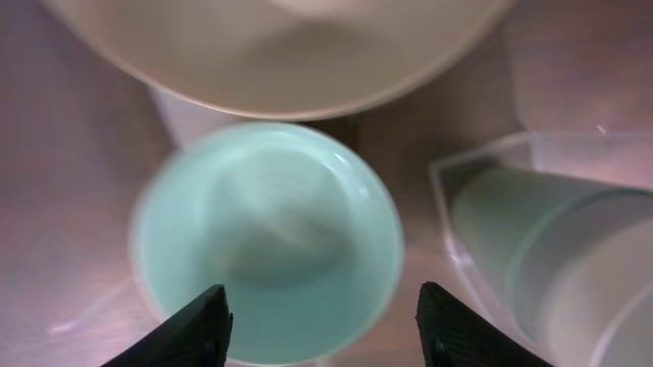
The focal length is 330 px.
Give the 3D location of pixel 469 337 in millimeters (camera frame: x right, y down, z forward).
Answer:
(27, 30, 64)

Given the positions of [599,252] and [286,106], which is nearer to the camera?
[599,252]

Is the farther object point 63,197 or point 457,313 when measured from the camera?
point 63,197

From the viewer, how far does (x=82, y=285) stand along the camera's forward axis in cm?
23.0

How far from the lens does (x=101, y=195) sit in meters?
0.214

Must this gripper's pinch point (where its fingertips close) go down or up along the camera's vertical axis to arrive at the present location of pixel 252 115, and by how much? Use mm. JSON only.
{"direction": "up", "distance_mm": 61}

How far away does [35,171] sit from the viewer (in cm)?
20.9

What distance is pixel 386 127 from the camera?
0.684 ft

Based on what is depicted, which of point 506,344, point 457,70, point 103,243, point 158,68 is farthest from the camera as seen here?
point 103,243

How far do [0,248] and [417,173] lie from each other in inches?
11.17

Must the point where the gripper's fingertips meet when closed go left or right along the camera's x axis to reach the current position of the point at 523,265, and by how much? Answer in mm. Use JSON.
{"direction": "right", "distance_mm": 76}

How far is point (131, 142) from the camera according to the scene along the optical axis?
20.6 centimetres

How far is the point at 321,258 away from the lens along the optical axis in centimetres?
20.1

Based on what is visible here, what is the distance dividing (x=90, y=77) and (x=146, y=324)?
17.2cm

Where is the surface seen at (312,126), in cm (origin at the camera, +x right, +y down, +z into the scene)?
(-1.0, -3.6, 20.6)

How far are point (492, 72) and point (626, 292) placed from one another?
5.88 inches

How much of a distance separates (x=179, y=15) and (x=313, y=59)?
67mm

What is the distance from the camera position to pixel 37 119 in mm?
201

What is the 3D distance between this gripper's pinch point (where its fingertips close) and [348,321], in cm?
8.0

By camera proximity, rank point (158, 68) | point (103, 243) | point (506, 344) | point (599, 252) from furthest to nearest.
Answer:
1. point (103, 243)
2. point (158, 68)
3. point (599, 252)
4. point (506, 344)

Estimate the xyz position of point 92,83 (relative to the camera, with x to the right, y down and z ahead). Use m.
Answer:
(-0.141, -0.061, 0.197)

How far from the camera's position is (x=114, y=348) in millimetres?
244

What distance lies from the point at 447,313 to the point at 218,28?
16.1cm

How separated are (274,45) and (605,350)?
0.576 ft

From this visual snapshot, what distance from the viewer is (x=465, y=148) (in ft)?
0.700

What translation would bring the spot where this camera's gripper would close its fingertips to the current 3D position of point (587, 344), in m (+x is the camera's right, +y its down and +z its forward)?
(0.077, 0.013, 0.001)

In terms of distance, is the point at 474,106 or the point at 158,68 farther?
the point at 474,106
